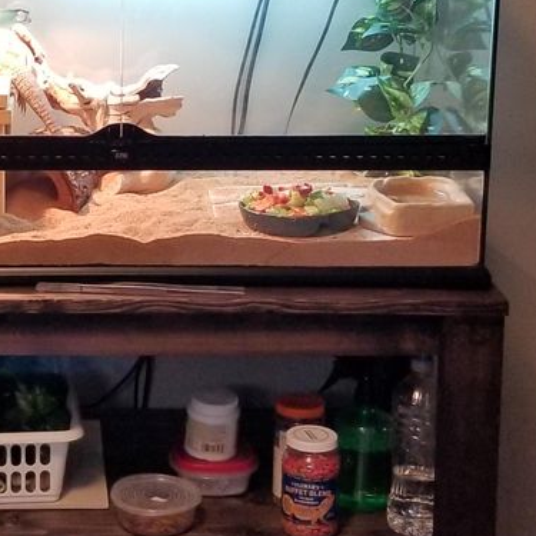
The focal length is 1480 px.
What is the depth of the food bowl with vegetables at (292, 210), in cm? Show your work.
Edges: (239, 212), (359, 207)
True size: about 14.1 cm
Apparent size = sqrt((359 - 239)^2 + (212 - 207)^2) = 120 px
Depth = focal length * true size / apparent size = 1480 * 14.1 / 120 = 173.9 cm
